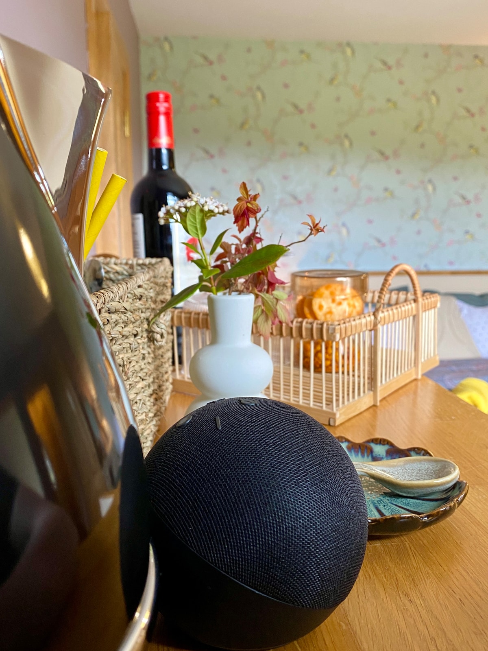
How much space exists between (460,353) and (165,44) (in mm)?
2459

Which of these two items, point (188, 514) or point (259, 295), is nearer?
point (188, 514)

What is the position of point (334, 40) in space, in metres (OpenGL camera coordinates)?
(0.55, 1.73, -2.84)

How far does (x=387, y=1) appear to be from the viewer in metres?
2.31

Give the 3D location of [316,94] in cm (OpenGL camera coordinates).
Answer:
(45, 144, -290)

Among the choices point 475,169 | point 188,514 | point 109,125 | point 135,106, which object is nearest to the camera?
point 188,514

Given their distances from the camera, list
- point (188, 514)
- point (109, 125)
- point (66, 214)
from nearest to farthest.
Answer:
point (66, 214)
point (188, 514)
point (109, 125)

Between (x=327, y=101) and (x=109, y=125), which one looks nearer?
(x=109, y=125)

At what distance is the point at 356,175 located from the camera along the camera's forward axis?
9.86 feet

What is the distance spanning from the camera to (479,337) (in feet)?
8.51

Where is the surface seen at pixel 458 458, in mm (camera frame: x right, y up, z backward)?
(253, -157, -551)

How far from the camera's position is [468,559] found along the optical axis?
362mm

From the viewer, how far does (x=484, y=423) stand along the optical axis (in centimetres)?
67

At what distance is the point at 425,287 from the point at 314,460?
3.10 meters

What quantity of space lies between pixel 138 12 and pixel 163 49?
0.34m

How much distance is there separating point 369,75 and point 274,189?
3.01ft

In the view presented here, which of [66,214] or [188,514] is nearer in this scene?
[66,214]

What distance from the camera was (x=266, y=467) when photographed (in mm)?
251

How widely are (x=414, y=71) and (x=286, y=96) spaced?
2.74 feet

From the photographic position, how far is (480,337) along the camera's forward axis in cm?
260

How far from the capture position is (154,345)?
22.1 inches

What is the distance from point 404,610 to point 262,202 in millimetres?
2818

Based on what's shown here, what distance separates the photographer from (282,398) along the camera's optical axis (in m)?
0.73
